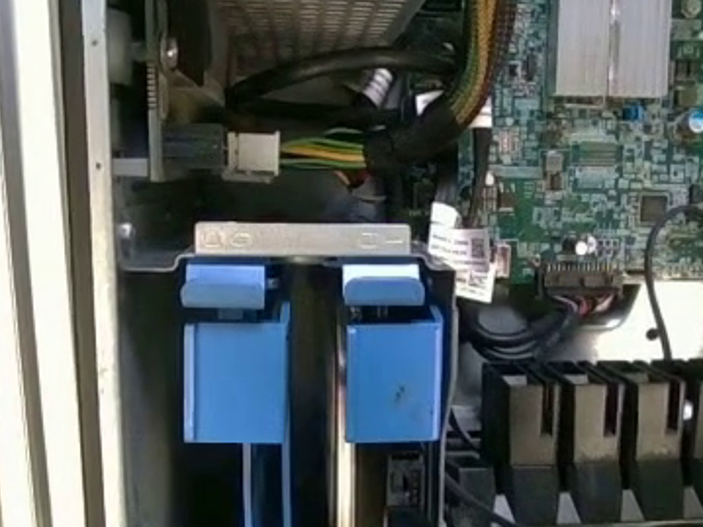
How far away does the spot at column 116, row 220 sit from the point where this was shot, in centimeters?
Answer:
I'd say 15 cm.
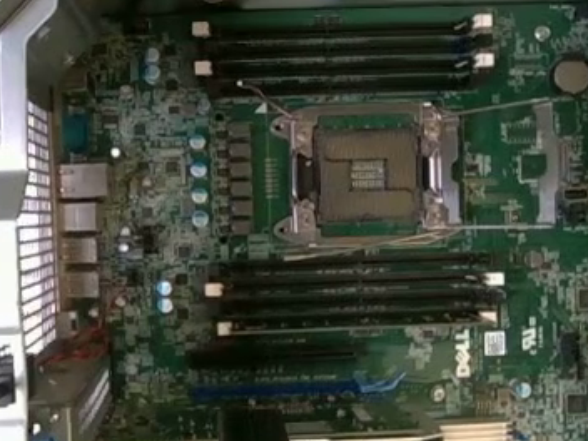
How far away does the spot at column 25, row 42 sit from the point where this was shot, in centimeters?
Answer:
I'd say 21 cm.
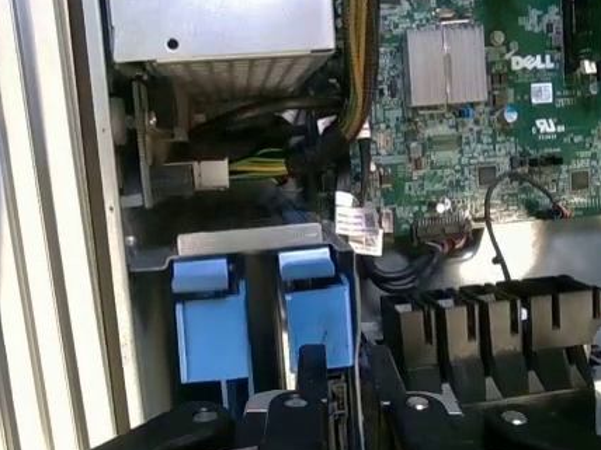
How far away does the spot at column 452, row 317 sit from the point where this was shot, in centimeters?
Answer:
I'd say 25 cm.
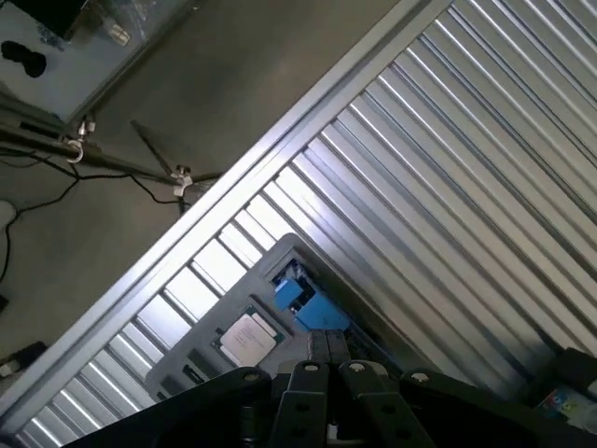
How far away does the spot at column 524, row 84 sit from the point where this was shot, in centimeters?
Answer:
I'd say 36 cm.
